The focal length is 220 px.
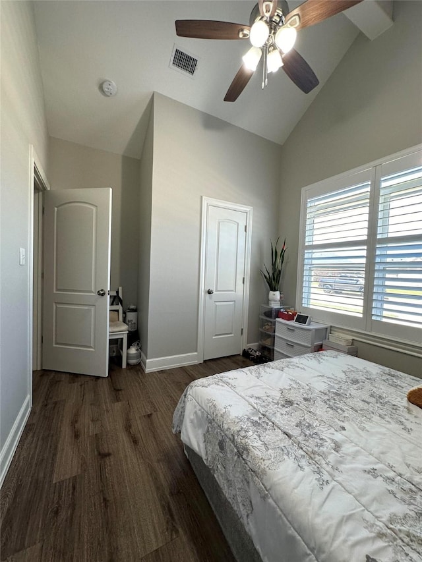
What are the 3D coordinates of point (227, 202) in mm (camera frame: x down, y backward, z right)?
(-1041, -2984, 223)

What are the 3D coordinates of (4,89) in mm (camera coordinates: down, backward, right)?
(-1095, -1288, -1184)

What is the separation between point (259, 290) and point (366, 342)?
4.86 feet

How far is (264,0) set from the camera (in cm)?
128

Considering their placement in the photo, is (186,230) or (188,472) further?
(186,230)

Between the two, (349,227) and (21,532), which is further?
(349,227)

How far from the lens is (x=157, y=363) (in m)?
2.64

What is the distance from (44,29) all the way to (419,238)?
3725mm

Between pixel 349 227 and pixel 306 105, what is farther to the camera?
pixel 306 105

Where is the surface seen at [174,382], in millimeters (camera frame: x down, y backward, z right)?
(1085, -2404, -391)

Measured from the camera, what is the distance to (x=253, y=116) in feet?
9.68

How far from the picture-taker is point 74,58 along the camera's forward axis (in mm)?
2182

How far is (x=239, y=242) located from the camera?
3123mm

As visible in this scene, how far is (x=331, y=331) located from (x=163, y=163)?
270 cm

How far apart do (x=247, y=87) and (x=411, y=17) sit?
58.4 inches

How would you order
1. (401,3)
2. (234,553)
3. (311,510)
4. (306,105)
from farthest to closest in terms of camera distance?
(306,105) > (401,3) > (234,553) > (311,510)

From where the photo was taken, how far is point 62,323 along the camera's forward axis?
8.17 feet

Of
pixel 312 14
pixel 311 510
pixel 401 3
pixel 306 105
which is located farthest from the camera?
pixel 306 105

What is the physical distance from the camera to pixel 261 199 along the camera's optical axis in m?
3.28

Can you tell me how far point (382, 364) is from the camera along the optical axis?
2119 millimetres

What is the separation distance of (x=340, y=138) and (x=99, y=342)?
11.5 ft

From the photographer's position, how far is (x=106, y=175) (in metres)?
3.10

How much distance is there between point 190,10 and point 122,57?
749 mm
